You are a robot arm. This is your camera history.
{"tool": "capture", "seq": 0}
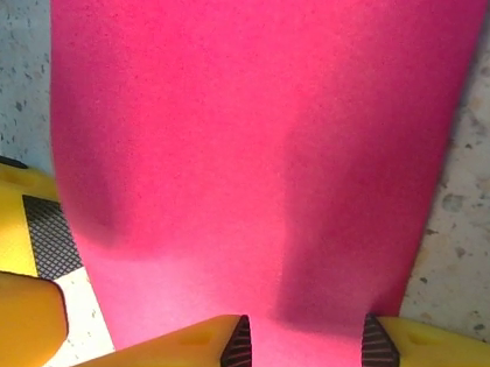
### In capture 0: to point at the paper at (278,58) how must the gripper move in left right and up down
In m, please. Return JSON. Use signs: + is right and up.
{"right_m": -0.006, "up_m": 0.053}

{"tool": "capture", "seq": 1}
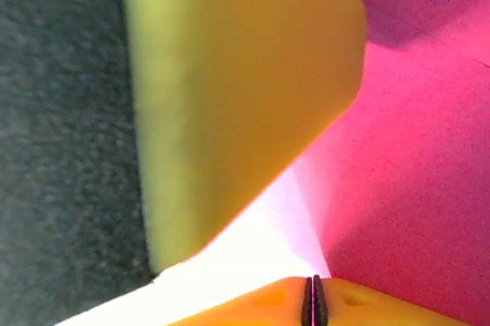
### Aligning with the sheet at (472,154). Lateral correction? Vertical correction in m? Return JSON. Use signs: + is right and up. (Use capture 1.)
{"right_m": 0.025, "up_m": 0.039}

